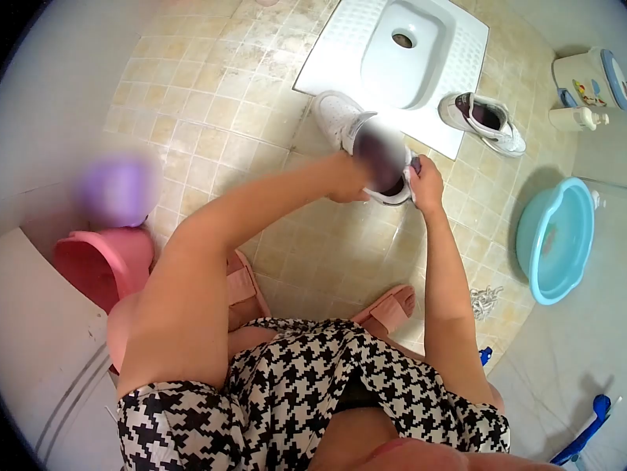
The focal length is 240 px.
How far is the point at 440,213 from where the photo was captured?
0.385 meters

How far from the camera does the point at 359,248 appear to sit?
0.565m

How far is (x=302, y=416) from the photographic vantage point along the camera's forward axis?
0.155m

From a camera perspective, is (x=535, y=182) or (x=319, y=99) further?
(x=535, y=182)

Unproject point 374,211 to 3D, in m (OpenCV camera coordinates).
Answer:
(0.142, -0.057, 0.546)

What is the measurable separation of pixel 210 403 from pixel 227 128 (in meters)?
0.521

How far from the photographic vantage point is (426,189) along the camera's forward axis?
1.306ft

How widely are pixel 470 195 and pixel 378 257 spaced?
301 mm

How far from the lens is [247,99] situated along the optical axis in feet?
1.534

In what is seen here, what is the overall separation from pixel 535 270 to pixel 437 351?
44.0 centimetres

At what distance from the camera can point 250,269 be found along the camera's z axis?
0.562 metres

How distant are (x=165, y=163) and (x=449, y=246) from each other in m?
0.643

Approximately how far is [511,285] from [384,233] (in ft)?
1.732

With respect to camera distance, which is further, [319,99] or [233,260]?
[233,260]

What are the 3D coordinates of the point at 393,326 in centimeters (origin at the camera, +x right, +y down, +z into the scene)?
(20.4, 23.5, 56.4)

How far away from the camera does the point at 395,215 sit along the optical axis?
1.799ft

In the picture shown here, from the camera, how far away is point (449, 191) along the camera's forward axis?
0.528 metres

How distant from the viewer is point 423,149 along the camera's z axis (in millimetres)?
501

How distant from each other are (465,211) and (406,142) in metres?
0.243

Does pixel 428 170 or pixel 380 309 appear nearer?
pixel 428 170

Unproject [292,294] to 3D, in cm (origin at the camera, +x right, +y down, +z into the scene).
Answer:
(-5.4, 14.9, 59.4)
